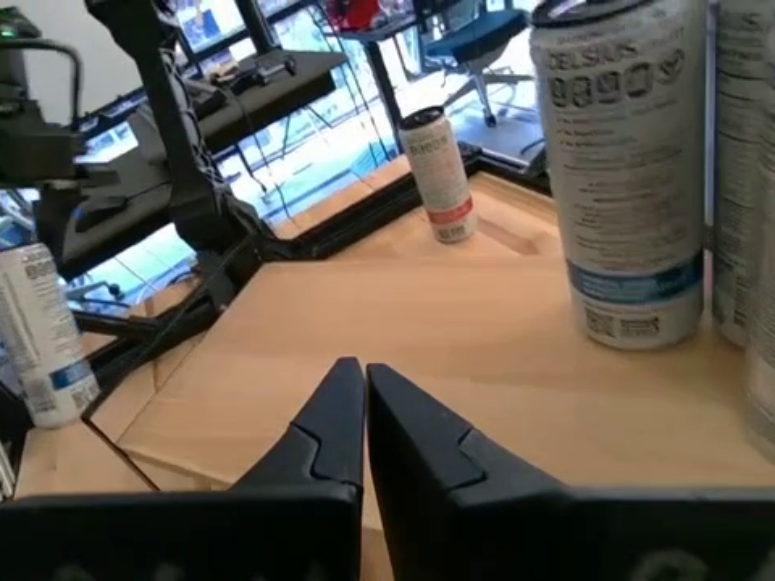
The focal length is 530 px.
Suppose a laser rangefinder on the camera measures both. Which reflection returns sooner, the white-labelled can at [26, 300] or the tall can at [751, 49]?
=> the tall can
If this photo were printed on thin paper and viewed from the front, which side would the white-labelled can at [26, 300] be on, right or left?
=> left
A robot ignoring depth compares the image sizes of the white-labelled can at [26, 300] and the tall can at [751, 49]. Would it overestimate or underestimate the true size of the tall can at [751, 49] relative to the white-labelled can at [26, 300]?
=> overestimate
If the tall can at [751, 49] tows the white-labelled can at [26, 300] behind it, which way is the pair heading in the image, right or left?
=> right
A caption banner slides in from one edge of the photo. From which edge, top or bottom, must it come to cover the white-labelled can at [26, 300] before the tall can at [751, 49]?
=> bottom
